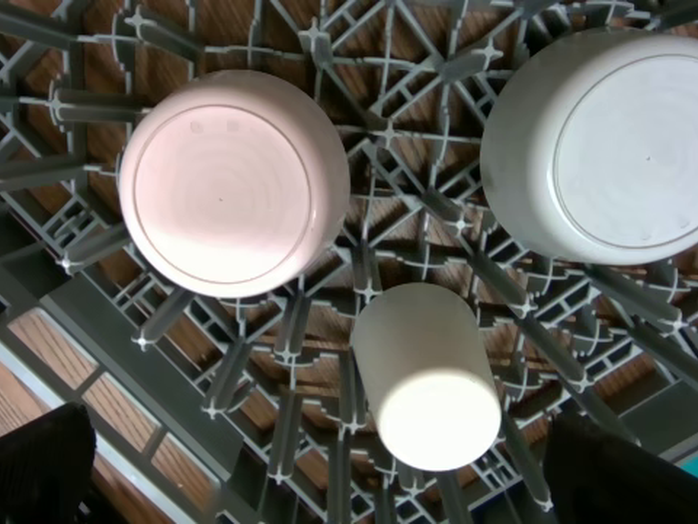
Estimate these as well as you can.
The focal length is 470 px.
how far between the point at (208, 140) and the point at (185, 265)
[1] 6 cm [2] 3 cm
1
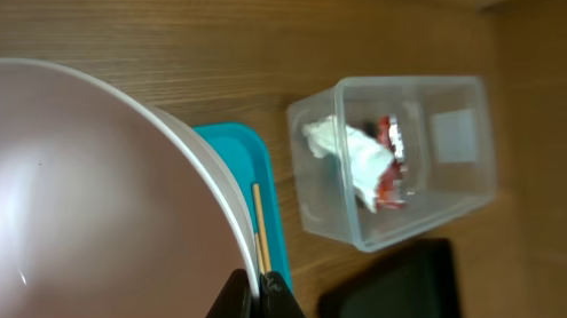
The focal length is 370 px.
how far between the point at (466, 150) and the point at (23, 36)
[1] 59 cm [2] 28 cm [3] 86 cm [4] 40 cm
1
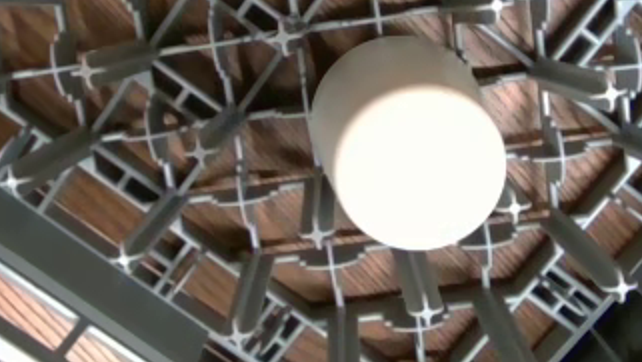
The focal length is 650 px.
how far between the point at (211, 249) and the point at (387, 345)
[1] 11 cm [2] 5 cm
1
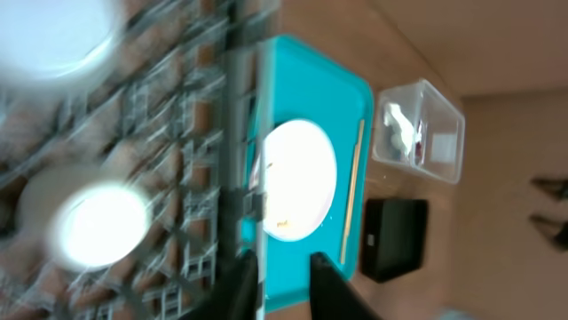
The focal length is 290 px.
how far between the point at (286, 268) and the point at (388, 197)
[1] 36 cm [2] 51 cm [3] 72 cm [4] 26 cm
1
